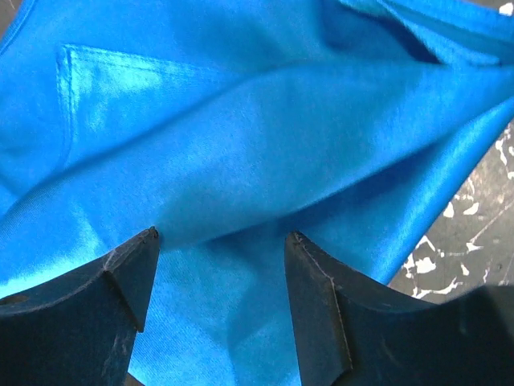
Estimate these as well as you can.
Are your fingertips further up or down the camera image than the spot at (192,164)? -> Down
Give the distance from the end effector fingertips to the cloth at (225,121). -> Approximately 1.9in
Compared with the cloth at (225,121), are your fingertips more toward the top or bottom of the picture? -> Bottom
